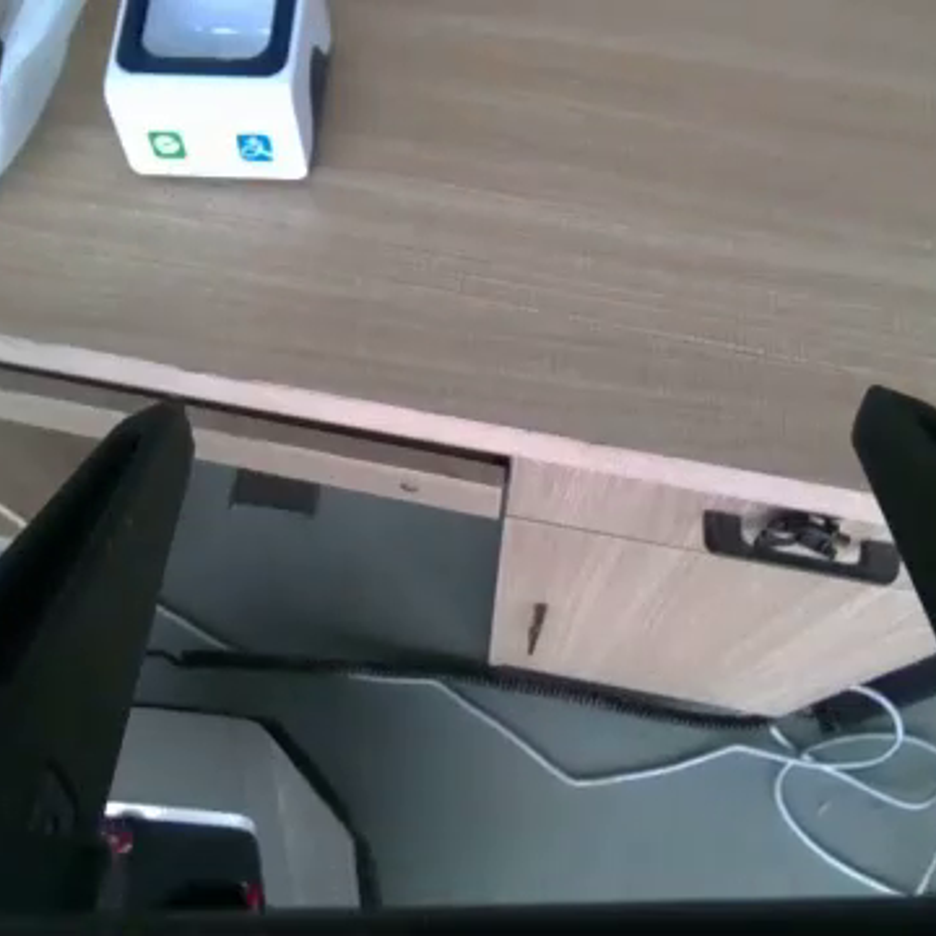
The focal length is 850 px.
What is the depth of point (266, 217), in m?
0.454
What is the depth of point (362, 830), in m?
1.021
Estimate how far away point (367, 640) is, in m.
1.097
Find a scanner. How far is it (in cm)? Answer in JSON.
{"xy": [219, 84], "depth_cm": 41.6}
